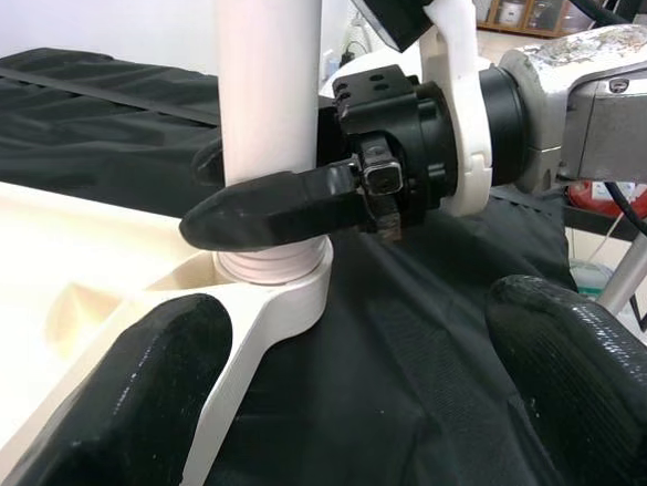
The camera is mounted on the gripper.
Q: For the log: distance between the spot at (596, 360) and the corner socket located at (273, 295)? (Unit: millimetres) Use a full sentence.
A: A string stretched from the spot at (596, 360) to the corner socket located at (273, 295) would measure 137 mm.
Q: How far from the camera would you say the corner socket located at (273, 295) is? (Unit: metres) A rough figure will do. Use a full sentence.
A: In this image, the depth of the corner socket located at (273, 295) is roughly 0.19 m.
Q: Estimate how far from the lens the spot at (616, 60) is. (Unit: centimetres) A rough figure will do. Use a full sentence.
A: The spot at (616, 60) appears at a camera distance of 16 cm.
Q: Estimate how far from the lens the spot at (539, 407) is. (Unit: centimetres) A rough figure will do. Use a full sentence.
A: The spot at (539, 407) is at a depth of 8 cm.
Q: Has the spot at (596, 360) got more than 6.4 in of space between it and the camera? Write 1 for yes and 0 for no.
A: 0
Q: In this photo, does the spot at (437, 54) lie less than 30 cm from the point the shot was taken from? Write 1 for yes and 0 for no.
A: 1
